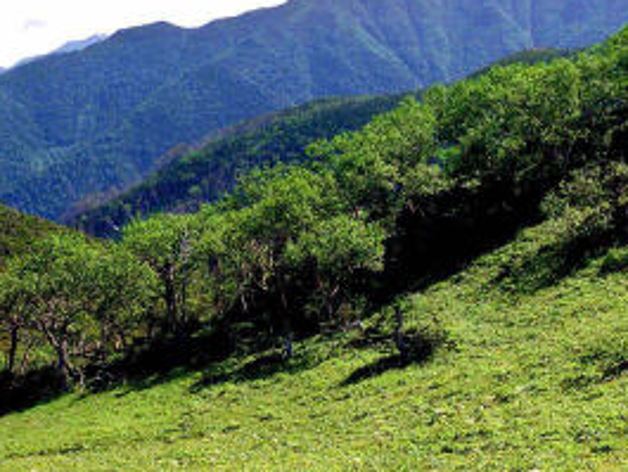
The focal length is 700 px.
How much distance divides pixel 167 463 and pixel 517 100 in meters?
61.6

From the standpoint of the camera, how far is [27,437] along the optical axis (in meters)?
49.0

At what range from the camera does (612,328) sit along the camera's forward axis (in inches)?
1698

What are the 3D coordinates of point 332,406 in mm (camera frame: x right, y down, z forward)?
(987, 10555, 42910)

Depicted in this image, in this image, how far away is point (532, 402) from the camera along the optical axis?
3497 cm

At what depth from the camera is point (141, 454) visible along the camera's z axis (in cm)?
3994

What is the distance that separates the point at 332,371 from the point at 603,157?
134ft

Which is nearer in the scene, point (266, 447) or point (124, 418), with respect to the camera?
point (266, 447)

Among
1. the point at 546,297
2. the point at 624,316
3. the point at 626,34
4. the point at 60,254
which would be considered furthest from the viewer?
the point at 626,34

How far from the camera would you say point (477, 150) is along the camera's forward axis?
84708 mm

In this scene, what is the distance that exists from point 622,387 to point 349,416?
13710 mm

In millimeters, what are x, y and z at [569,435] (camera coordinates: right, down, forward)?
(10072, 8156, 29664)

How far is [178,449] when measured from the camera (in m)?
39.8

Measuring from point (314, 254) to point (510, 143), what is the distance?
30918 millimetres

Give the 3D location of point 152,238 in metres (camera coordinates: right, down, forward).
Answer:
(-17.73, 0.35, 74.77)

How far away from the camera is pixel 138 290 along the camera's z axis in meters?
74.0

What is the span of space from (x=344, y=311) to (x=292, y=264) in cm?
794

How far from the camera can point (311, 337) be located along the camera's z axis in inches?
2512

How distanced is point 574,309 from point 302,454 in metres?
23.6

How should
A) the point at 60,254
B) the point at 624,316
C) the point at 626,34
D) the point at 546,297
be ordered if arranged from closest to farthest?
the point at 624,316, the point at 546,297, the point at 60,254, the point at 626,34

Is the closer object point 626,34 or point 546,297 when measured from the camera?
point 546,297

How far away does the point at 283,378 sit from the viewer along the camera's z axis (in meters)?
52.4
